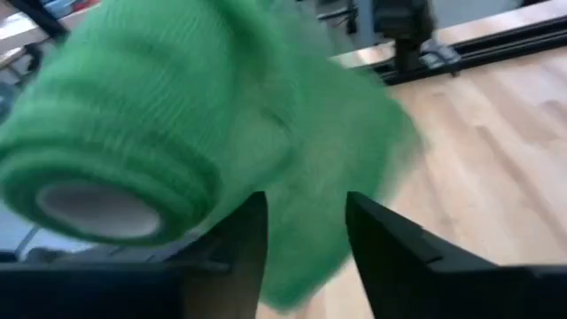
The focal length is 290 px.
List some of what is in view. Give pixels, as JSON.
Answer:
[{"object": "green fabric", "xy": [195, 151]}]

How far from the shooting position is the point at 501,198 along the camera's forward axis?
369 mm

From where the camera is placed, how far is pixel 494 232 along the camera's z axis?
0.342m

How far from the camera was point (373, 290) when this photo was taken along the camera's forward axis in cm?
8.6

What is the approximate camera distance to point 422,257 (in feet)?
0.201

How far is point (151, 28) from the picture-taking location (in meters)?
0.076

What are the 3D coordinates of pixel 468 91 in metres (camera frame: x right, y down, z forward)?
(0.340, -0.121, 0.521)

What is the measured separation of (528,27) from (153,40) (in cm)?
75.0

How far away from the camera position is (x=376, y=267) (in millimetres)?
83

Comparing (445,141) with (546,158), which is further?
(445,141)

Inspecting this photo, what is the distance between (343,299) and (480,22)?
2.220 feet

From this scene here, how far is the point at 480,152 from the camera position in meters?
0.424

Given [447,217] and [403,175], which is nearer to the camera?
[447,217]

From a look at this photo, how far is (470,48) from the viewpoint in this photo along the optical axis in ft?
1.902

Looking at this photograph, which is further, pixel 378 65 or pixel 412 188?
pixel 378 65

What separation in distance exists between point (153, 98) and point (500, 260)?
1.296 ft

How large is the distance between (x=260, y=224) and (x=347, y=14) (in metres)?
3.075

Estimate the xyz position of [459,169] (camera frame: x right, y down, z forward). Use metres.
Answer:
(0.259, 0.017, 0.416)
